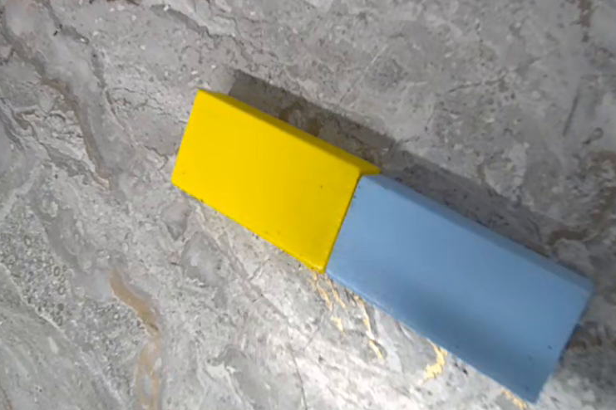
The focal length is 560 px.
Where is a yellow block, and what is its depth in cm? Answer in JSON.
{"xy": [266, 173], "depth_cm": 16.1}
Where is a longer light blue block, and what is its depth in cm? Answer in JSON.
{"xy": [493, 300], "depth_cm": 13.2}
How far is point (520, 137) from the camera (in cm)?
14.4
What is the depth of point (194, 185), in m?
0.175
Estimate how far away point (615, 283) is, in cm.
13.4
